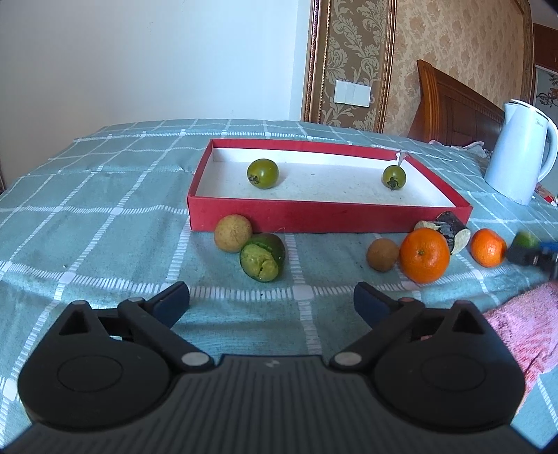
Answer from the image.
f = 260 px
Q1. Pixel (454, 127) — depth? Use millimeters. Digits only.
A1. 1084

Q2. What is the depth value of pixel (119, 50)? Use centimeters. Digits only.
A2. 60.2

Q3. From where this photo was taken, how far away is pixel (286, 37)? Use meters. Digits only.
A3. 0.764

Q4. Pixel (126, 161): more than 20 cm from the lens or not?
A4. yes

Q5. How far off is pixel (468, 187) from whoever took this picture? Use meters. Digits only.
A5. 0.402

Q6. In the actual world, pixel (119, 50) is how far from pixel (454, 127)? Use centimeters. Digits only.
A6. 156.9

